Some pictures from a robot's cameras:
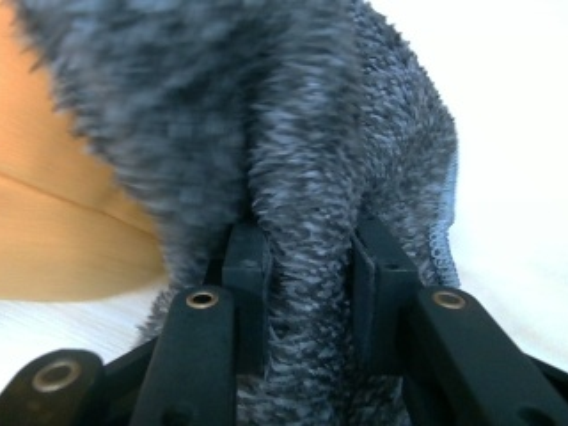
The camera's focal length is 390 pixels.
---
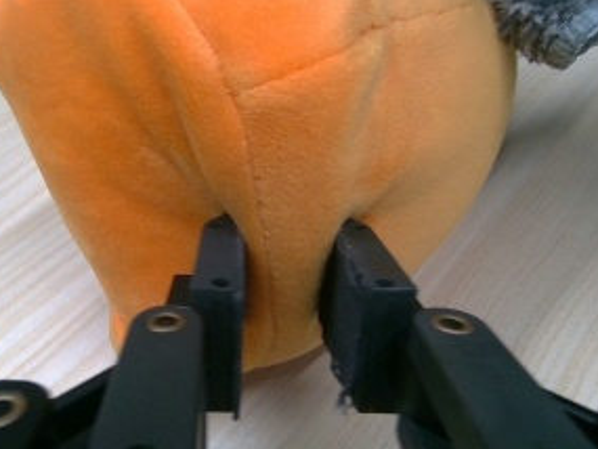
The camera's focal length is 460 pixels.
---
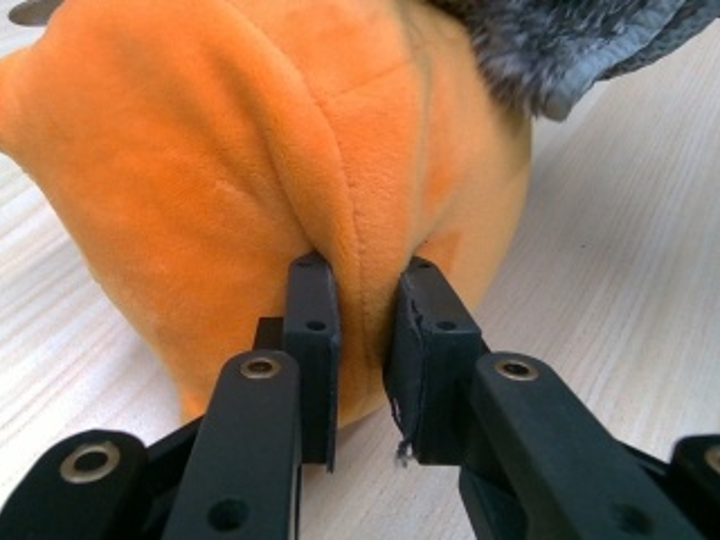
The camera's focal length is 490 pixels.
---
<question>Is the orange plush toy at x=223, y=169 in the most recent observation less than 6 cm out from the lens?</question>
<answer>No.</answer>
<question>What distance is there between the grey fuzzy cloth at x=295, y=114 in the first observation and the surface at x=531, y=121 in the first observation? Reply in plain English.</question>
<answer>16.0 cm</answer>
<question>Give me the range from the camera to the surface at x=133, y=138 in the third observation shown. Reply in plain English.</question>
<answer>8.6 cm from the camera.</answer>
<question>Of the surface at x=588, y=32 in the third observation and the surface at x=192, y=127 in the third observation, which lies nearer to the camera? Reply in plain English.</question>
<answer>The surface at x=192, y=127 in the third observation.</answer>
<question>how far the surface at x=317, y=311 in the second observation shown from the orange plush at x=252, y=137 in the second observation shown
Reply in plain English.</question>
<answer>Somewhere around 4.2 cm.</answer>
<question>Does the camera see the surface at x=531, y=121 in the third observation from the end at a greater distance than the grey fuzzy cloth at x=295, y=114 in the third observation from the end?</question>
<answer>Yes.</answer>
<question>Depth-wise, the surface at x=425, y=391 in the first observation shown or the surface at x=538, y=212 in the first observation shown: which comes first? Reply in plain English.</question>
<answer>The surface at x=425, y=391 in the first observation shown is nearer the lens.</answer>
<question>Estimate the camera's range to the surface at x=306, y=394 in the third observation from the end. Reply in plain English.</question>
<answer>8.5 cm from the camera.</answer>
